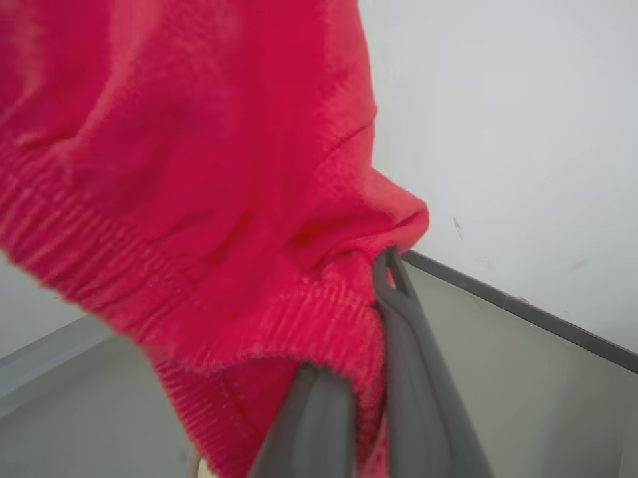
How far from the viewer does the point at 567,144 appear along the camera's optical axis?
1.910 feet

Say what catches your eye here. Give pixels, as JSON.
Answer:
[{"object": "ribbed waistband", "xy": [302, 318]}]

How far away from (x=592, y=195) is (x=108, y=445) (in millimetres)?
1023

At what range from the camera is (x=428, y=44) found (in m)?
0.706

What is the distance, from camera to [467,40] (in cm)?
64.7

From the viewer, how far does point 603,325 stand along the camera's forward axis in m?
0.652

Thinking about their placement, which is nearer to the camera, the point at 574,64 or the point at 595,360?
the point at 574,64

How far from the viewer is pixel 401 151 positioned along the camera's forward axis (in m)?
0.854

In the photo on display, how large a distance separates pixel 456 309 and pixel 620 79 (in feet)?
1.888

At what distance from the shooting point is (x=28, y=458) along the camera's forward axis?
0.595 m

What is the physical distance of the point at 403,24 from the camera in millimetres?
732

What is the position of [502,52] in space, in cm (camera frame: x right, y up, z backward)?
(34.7, 35.8, -61.0)

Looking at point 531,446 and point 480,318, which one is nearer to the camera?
point 531,446

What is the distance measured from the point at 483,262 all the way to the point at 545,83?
42.0 cm

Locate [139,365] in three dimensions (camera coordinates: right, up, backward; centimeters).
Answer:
(-39.2, -27.8, -73.8)

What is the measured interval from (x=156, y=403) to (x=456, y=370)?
0.629 meters

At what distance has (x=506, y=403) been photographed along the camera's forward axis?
0.608 meters
